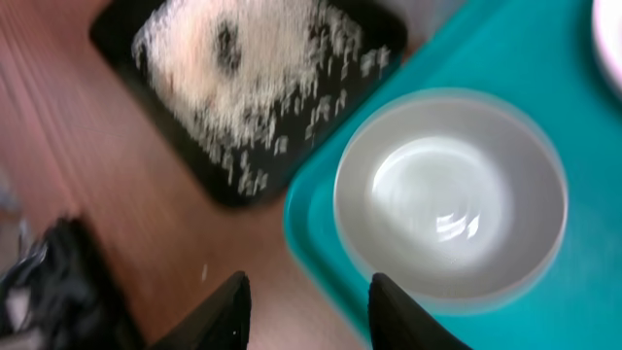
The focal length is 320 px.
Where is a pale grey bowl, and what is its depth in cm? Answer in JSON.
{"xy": [452, 198], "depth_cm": 21.2}
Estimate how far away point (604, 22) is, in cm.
19.1
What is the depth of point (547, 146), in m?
0.20
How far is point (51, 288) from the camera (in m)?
0.28
